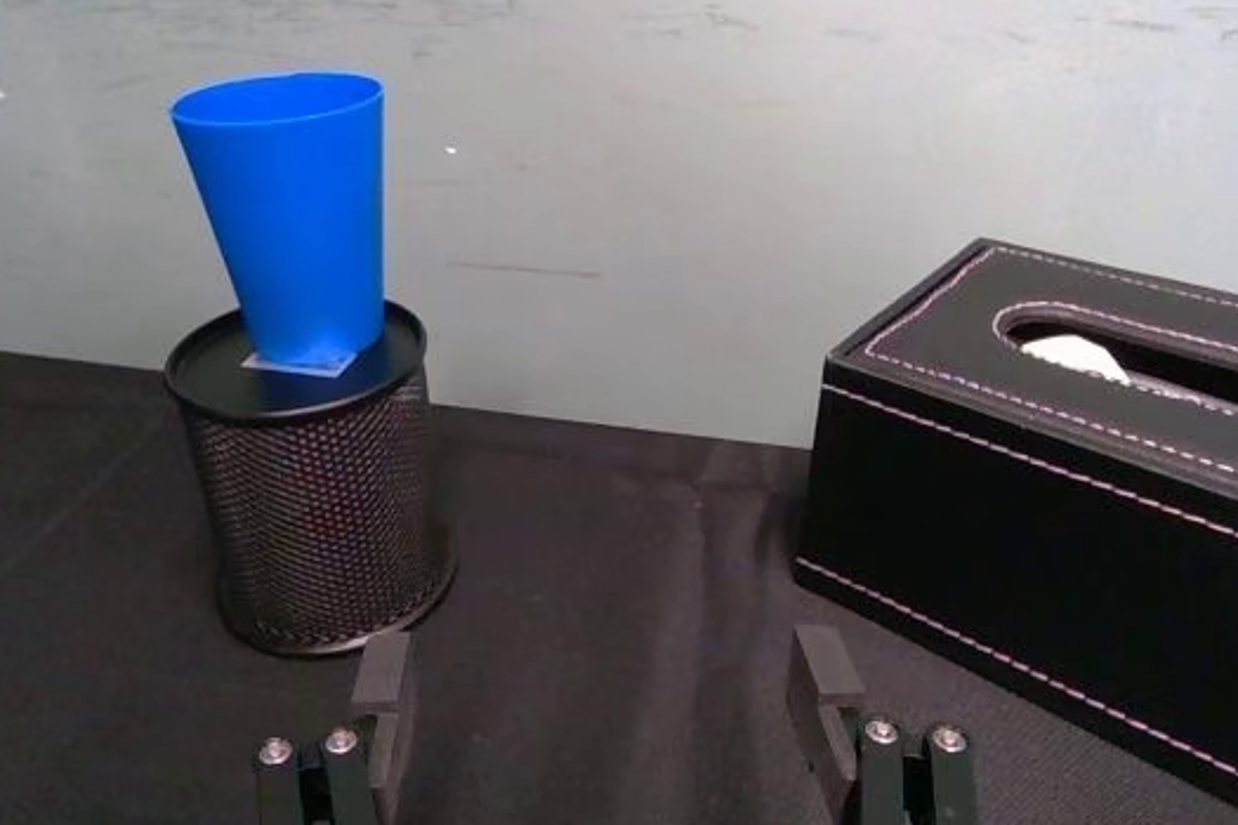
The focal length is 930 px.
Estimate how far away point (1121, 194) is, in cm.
56.0
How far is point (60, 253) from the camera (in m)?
0.848
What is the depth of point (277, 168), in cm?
25.8
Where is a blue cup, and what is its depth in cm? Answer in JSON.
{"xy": [281, 147], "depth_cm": 25.4}
